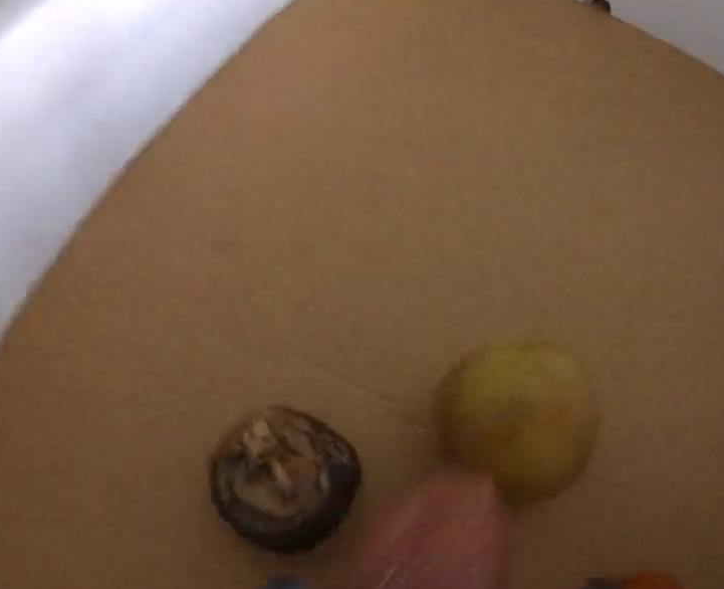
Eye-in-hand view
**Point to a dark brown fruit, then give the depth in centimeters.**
(x=282, y=478), 16.7 centimeters

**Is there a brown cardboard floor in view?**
Yes

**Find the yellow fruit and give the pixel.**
(x=513, y=419)

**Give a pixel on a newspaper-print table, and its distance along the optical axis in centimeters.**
I can't spot any newspaper-print table.

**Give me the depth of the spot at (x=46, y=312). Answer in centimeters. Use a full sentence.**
The spot at (x=46, y=312) has a depth from the camera of 20.6 centimeters.

